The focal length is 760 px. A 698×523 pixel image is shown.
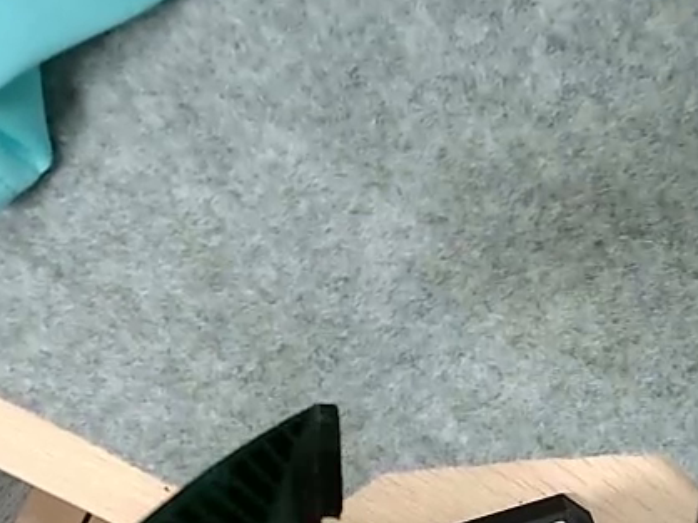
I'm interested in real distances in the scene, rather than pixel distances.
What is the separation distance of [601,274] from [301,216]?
7.9cm

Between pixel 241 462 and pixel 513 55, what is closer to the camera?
pixel 241 462

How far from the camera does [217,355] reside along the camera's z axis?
0.668 feet

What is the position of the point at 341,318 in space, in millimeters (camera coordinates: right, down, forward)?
(-2, 15, 200)

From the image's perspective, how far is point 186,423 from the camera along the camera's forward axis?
0.700ft

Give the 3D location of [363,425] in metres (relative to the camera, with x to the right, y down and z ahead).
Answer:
(0.004, 0.047, 0.215)

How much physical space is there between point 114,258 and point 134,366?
3.2 centimetres

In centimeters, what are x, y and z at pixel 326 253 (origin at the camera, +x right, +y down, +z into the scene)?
(-0.6, -0.2, 19.1)

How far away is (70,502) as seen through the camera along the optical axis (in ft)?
0.812

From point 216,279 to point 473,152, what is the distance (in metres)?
0.071

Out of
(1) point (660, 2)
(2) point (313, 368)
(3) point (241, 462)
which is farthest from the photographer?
(2) point (313, 368)

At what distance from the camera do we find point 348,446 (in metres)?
0.219

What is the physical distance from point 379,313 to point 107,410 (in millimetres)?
81

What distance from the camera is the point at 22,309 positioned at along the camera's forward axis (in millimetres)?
196

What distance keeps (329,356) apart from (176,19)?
92 mm

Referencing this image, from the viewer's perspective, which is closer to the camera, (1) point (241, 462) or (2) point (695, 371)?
(1) point (241, 462)

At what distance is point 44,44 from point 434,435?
0.460 ft

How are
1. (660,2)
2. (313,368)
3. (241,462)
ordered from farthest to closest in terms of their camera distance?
(313,368) → (660,2) → (241,462)

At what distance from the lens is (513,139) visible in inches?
7.04

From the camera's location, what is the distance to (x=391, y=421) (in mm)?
214

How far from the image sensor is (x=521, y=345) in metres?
0.203

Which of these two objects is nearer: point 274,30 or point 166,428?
point 274,30

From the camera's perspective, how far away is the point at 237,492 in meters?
0.107
